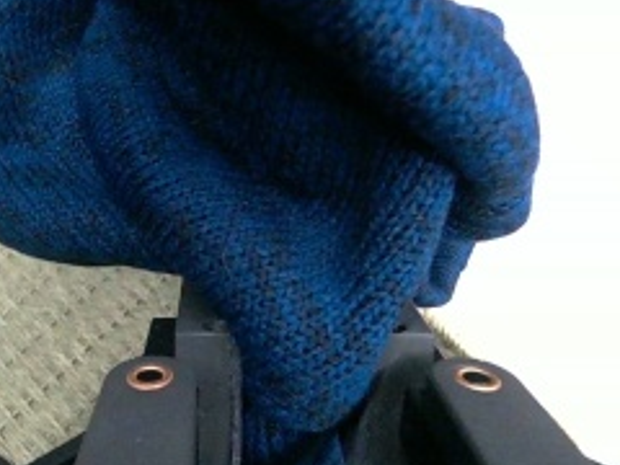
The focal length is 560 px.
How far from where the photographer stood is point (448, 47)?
0.226 ft

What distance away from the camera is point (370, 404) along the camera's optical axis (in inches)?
3.22

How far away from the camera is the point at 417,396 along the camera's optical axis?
79 mm

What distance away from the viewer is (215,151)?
8.2 centimetres

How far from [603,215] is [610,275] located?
4.2 cm

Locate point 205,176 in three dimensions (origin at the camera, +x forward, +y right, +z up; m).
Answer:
(0.079, -0.015, 0.008)

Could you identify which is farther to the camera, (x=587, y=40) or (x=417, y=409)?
(x=587, y=40)

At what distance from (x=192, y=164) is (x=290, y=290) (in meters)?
0.023

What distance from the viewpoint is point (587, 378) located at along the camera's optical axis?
373 mm

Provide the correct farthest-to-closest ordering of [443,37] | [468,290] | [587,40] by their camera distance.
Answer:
1. [587,40]
2. [468,290]
3. [443,37]

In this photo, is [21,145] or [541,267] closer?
[21,145]

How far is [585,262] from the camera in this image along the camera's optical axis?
0.399m

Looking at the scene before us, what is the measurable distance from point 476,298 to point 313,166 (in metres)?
0.318

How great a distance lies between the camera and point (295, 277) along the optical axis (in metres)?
0.076

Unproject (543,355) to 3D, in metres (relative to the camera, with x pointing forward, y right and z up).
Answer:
(0.372, 0.144, -0.078)

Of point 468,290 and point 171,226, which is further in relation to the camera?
point 468,290

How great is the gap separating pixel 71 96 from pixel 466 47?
0.058 m

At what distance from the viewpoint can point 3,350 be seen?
30.0 centimetres

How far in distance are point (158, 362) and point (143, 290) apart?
0.875ft

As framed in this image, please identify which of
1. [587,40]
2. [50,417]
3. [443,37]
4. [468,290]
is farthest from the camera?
[587,40]

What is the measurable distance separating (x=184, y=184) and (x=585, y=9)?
19.49 inches

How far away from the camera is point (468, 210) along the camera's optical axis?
87mm

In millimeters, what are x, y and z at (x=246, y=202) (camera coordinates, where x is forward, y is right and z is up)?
(79, -9, 4)
